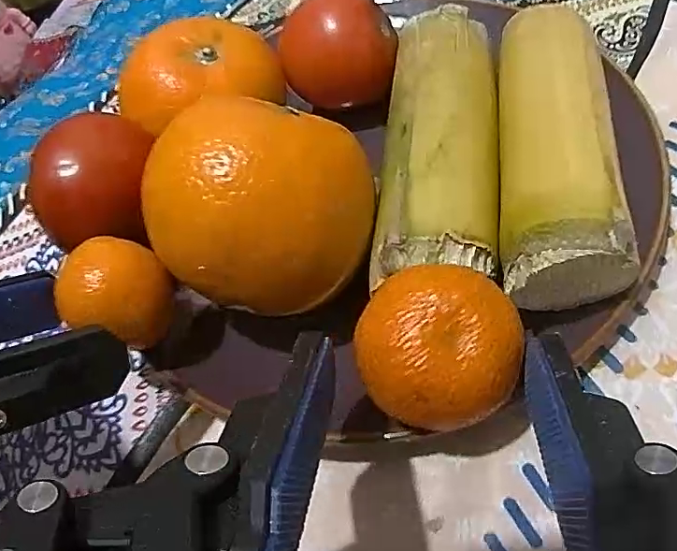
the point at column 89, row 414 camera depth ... 18.2 centimeters
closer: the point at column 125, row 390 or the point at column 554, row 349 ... the point at column 554, row 349
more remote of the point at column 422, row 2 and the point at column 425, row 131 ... the point at column 422, row 2
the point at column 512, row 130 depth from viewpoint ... 15.7 centimeters
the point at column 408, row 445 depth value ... 15.0 centimeters
